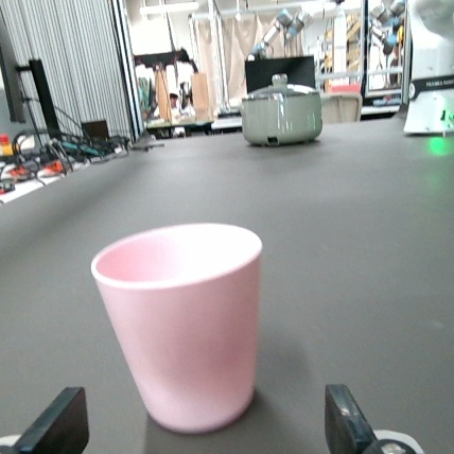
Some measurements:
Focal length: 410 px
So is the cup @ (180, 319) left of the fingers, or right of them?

Left.

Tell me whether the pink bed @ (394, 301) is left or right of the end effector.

Not in view.

